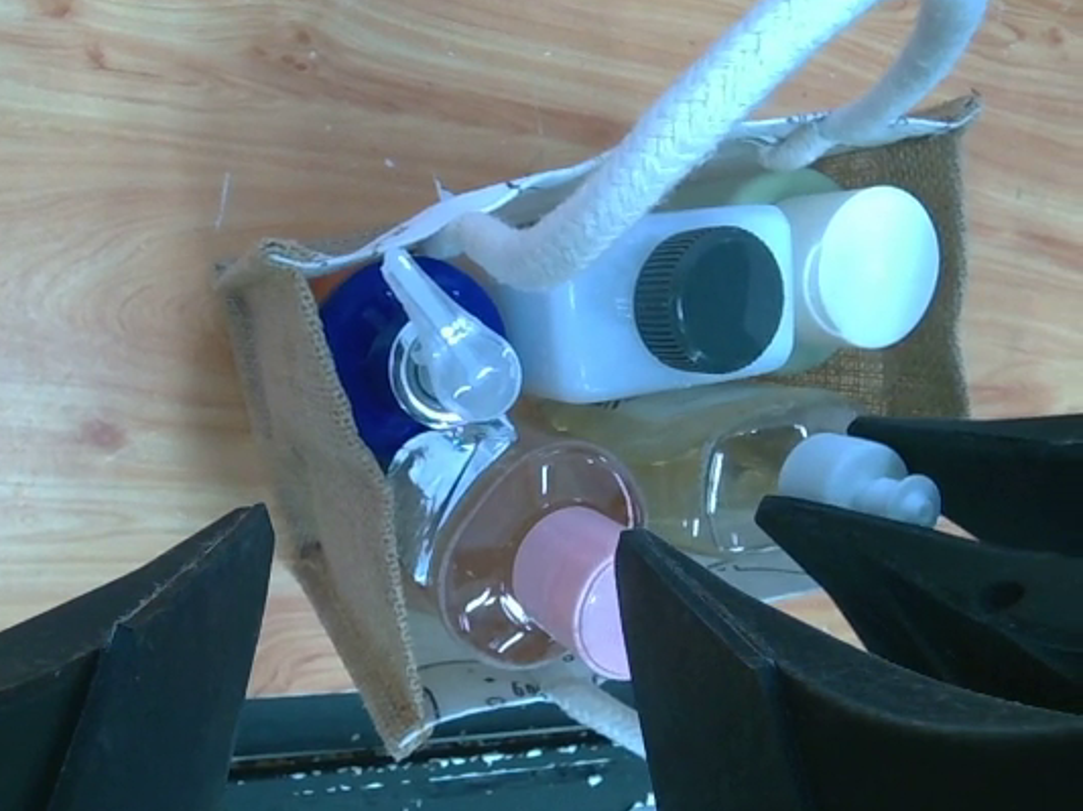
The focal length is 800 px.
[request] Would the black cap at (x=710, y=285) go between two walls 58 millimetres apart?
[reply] Yes
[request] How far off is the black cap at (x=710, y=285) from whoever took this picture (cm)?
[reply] Roughly 18.5 centimetres
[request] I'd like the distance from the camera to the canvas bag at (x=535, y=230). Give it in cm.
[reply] Roughly 13.7 centimetres
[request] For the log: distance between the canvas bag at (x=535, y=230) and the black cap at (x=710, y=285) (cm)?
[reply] Roughly 6.7 centimetres
